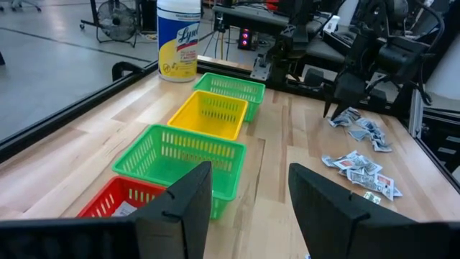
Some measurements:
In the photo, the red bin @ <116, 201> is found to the left of the gripper.
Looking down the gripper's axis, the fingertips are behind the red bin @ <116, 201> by 12.4 cm.
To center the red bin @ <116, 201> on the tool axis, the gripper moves 14.3 cm left and 11.1 cm down.
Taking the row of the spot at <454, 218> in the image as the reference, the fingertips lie above it.
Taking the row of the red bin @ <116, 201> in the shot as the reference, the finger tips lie above it.
